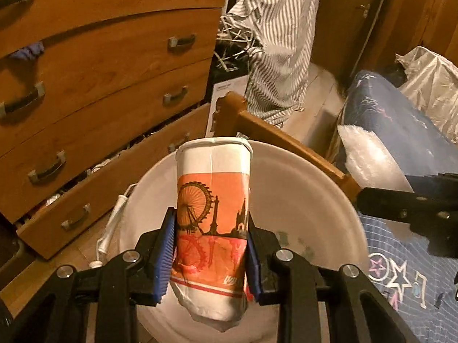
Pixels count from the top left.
If this photo were rotated 180 degrees, which side would the round white plastic bucket seen at (333, 211) be on, right or left?
Answer:
Left.
Suppose the round white plastic bucket seen at (333, 211) gets bumped leftward in the photo. Does that move it toward the centre?
Answer:
Yes.
